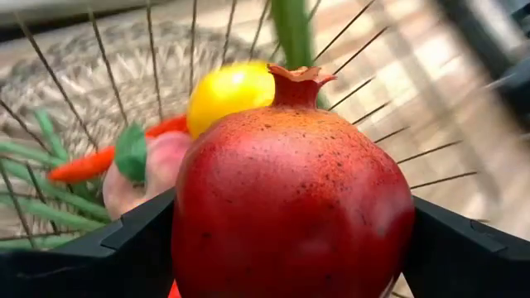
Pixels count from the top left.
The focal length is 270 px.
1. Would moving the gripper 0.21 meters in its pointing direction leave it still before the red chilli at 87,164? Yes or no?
no
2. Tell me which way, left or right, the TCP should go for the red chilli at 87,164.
For the red chilli at 87,164, it's left.
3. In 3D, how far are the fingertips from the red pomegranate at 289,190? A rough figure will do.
2 inches in a straight line.
